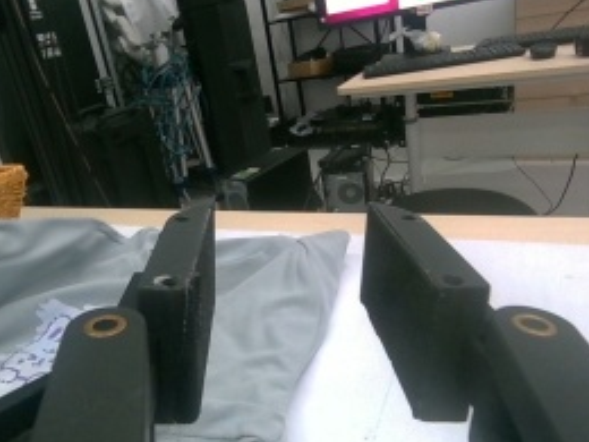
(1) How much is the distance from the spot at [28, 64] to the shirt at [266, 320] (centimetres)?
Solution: Around 135.4 cm.
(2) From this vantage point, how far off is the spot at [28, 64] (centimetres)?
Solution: Around 133.1 cm.
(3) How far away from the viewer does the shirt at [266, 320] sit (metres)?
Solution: Around 0.321 m.
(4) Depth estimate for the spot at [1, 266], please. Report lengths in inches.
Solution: Around 13.8 in.
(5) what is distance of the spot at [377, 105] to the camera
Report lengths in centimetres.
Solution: Around 317.6 cm.
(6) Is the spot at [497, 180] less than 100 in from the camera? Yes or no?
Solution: Yes.
